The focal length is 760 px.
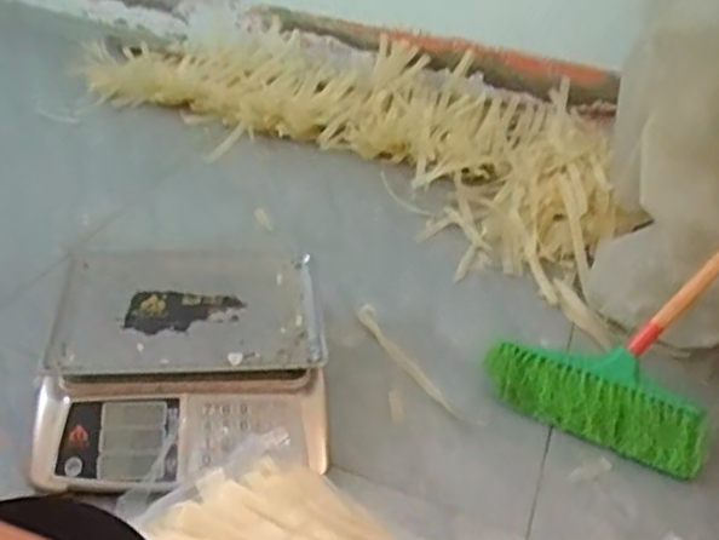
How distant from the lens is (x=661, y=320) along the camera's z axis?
38.87 inches

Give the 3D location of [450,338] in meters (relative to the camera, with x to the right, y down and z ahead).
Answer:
(0.142, 0.106, 1.173)

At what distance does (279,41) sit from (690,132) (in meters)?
1.161

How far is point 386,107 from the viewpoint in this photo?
1.658 m

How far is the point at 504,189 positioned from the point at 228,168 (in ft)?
1.801

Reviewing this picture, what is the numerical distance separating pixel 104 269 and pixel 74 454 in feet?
0.912

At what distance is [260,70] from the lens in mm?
1738

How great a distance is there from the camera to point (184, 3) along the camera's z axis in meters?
1.994

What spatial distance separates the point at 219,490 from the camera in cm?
70.6

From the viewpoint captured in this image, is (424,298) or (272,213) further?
(272,213)

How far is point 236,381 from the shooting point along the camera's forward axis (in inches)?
36.38

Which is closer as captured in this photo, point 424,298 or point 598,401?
point 598,401

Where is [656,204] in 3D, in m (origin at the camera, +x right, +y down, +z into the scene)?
(0.410, -0.091, 1.045)

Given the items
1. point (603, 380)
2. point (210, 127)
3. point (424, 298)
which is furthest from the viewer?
point (210, 127)

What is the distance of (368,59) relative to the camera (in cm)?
182.6

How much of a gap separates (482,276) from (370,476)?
491 mm

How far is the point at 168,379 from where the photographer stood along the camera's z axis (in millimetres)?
918

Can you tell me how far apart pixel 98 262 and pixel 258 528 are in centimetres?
50.9

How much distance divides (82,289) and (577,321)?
752mm

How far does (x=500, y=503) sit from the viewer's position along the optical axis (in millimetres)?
923

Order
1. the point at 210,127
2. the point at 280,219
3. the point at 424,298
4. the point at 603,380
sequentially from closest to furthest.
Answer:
the point at 603,380 < the point at 424,298 < the point at 280,219 < the point at 210,127

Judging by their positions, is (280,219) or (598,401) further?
(280,219)

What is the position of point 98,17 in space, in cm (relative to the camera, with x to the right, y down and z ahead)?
(-70.1, -67.8, 203.6)
